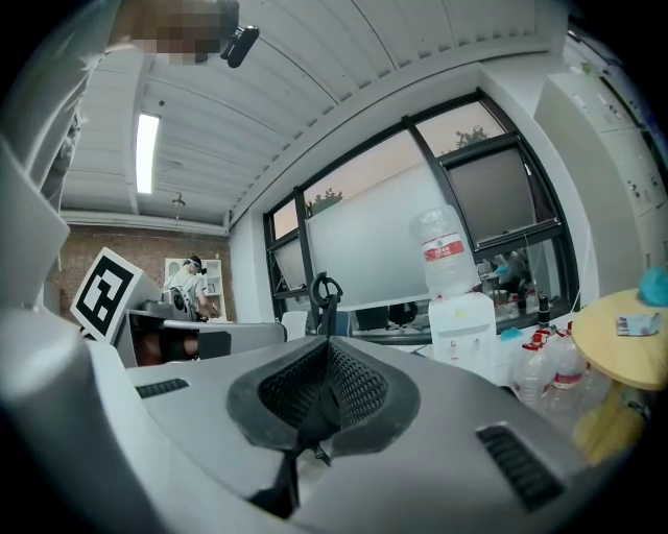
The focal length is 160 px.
I want to know how far the surface at <467, 217> is from the camera. I need it in feet. Answer: ~3 feet
Tell me: the surface at <446, 228> or the surface at <364, 159>, which is nearer the camera? Answer: The surface at <446, 228>
Tell me the distance from the camera to the surface at <392, 282>. I need it in feet. Answer: ~5 feet
Compare the depth of the surface at <299, 228> and the surface at <359, 194>. Which is farther? Answer: The surface at <299, 228>
